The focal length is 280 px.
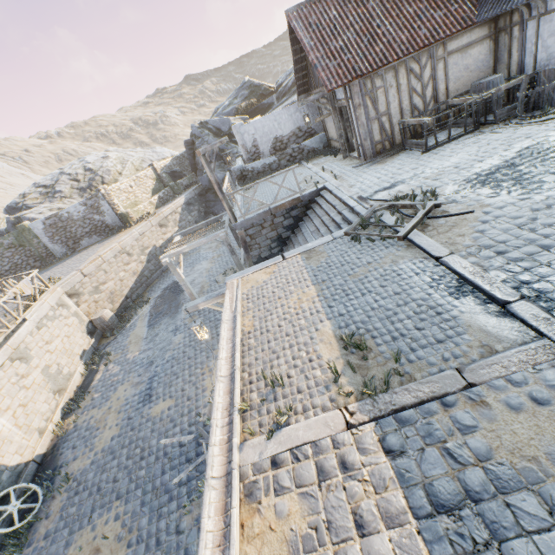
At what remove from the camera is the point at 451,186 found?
23.1ft

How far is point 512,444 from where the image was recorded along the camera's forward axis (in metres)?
2.54

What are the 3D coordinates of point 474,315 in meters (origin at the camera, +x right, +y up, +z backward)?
(2.71, -0.52, -3.81)

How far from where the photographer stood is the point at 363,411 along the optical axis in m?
3.28

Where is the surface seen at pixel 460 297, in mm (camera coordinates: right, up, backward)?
(2742, -292, -4148)

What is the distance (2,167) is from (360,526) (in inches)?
3943

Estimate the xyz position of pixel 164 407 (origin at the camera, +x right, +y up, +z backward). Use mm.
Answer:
(-3750, -4296, -9195)

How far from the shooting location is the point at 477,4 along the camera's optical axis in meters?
9.53

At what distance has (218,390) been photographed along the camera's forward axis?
170 inches

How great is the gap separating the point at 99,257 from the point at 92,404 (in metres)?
8.74

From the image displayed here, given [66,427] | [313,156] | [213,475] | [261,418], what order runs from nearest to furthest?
[213,475] → [261,418] → [66,427] → [313,156]

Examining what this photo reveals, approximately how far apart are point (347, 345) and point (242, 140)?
15762 millimetres

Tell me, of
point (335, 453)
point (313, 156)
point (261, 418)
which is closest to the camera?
point (335, 453)

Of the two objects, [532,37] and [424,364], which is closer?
[424,364]

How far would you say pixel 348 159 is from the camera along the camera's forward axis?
1305 cm

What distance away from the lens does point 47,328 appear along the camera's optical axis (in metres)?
12.3

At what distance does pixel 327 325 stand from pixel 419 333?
1.41 meters

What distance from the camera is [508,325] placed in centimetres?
351

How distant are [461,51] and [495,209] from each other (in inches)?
327

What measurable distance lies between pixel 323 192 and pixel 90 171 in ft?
90.9

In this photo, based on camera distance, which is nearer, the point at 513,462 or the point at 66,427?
the point at 513,462

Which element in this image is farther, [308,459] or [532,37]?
[532,37]

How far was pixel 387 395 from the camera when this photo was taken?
3.33 metres
